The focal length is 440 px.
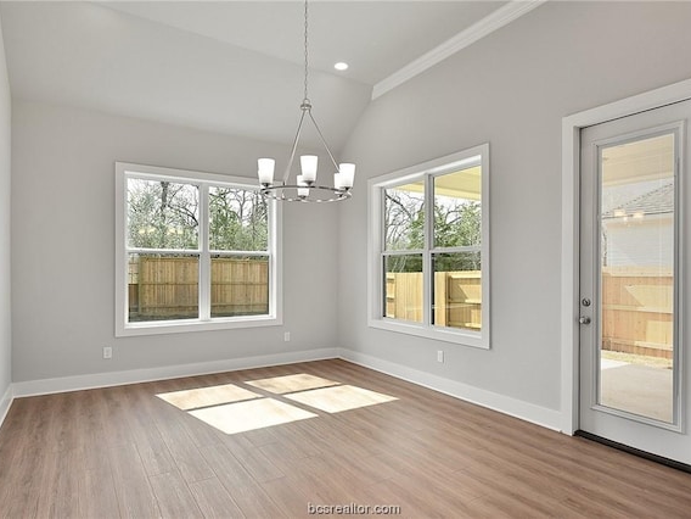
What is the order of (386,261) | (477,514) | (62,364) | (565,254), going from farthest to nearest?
(386,261), (62,364), (565,254), (477,514)

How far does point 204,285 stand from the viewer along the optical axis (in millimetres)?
5437

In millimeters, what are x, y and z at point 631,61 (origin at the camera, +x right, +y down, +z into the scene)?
(1941, -1339, 2964)

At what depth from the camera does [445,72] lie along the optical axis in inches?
176

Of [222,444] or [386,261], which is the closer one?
[222,444]

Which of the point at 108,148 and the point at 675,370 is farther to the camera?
the point at 108,148

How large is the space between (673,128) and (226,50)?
3.92 m

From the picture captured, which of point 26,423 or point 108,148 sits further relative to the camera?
point 108,148

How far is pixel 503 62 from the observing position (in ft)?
12.7

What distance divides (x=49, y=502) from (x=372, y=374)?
3.40 metres

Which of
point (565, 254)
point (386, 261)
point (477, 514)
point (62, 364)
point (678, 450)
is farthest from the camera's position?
point (386, 261)

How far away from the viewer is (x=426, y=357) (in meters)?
4.71

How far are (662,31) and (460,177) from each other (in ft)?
6.62

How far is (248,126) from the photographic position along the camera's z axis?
546 centimetres

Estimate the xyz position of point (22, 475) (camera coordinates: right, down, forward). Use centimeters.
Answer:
(-196, 131, 273)

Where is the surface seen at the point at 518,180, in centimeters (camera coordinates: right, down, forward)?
(148, -67, 375)

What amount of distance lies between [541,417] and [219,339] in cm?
367

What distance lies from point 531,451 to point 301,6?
3.92 m

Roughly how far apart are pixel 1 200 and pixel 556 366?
15.6 ft

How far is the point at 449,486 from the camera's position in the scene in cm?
255

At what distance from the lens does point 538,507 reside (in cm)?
231

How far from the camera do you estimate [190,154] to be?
17.3ft

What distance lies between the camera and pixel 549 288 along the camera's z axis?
11.5 ft
